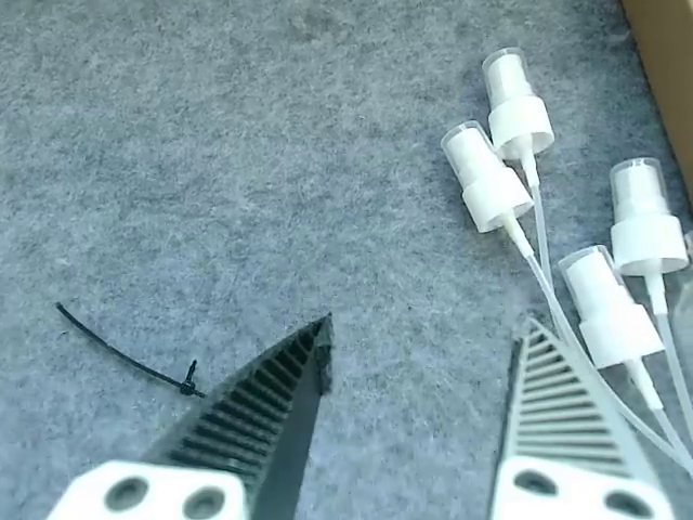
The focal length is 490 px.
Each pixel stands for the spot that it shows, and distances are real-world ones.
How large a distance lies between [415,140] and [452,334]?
0.284ft

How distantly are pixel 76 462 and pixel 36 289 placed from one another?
8.1cm

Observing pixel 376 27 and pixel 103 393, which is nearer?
pixel 103 393

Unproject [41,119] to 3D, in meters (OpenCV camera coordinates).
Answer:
(-0.158, -0.072, 0.254)

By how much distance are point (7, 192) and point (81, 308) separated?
79 millimetres

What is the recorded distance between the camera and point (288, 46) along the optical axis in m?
0.24

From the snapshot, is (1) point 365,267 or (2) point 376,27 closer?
(1) point 365,267

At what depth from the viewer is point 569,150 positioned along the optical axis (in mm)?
205

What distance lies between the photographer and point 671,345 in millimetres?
176

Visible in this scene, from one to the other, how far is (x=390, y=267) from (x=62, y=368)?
0.15 meters

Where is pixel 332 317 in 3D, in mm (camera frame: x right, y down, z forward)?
(-6, 24, 202)

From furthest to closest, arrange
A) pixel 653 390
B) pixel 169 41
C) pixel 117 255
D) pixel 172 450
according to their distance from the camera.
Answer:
pixel 169 41 → pixel 117 255 → pixel 653 390 → pixel 172 450

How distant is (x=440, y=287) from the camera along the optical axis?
19.9 centimetres

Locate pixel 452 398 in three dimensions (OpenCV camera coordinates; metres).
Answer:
(0.040, 0.053, 0.187)

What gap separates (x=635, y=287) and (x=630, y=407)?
4.4 centimetres

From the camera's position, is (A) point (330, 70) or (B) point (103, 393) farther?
(A) point (330, 70)

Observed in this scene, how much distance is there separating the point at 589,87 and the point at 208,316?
0.628ft

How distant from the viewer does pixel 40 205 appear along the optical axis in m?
0.24

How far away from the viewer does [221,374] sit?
20.3 centimetres

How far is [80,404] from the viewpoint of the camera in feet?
0.69

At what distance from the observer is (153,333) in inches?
8.38

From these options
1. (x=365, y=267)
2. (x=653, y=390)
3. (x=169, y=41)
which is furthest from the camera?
(x=169, y=41)

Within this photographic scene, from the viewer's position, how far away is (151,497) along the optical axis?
7.3cm
